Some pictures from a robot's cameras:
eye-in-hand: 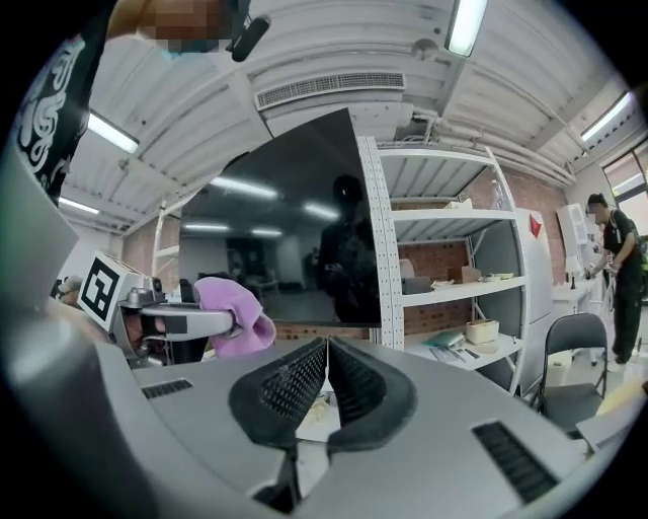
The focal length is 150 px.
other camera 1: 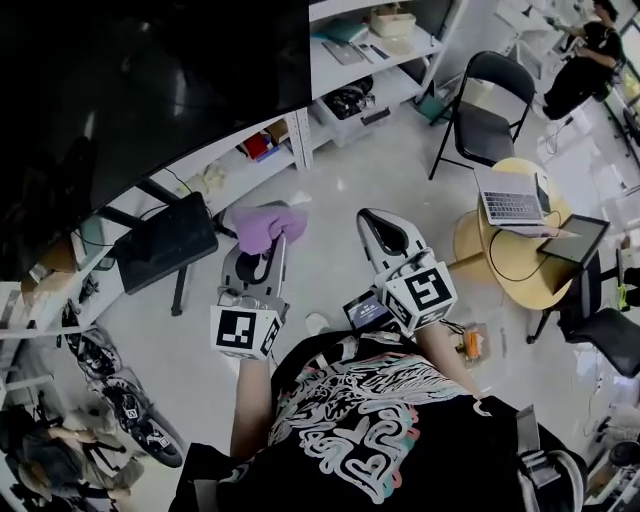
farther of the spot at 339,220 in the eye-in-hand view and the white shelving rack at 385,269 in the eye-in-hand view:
the white shelving rack at 385,269 in the eye-in-hand view
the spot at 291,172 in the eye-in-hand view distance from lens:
19.6 in
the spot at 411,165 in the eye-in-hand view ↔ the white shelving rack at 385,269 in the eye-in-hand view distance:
31.2 in
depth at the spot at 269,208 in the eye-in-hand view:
20.5 in
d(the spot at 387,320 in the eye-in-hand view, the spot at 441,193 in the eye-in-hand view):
53.8 in
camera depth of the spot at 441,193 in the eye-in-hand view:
47.9 in
